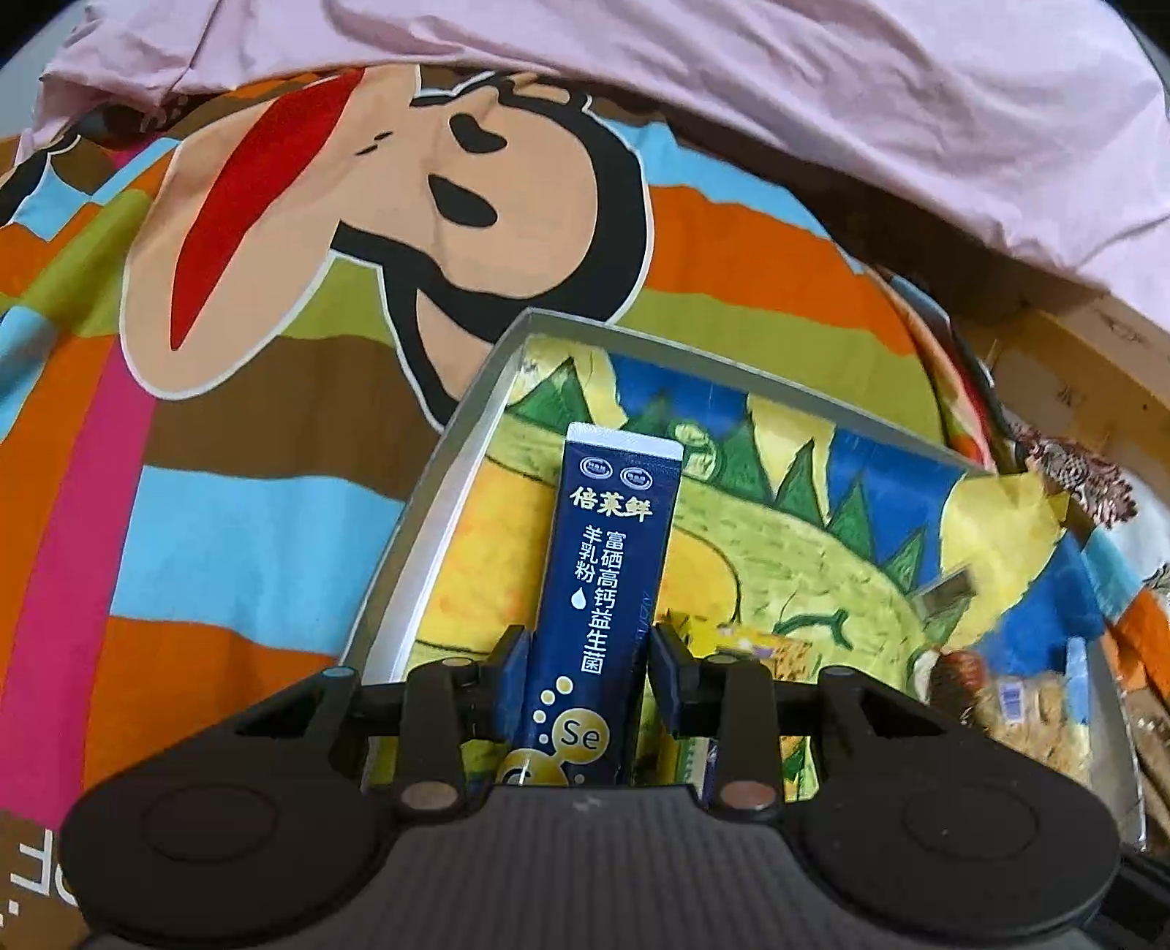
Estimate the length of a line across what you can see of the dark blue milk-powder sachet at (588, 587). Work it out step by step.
Actual size ≈ 9.8 cm
Edges: (556, 771), (617, 430)
Apparent size = √((617 − 556)² + (771 − 430)²) = 346 px
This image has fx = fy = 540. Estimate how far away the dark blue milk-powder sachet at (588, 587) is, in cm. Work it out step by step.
Distance from the camera = focal length × actual size / apparent size = 540 × 9.8 / 346 = 15.3 cm
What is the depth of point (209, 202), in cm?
20.2
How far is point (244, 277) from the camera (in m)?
0.197
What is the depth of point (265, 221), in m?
0.209
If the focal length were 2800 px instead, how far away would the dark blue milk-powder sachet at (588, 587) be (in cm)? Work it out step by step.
Distance from the camera = focal length × actual size / apparent size = 2800 × 9.8 / 346 = 79.3 cm
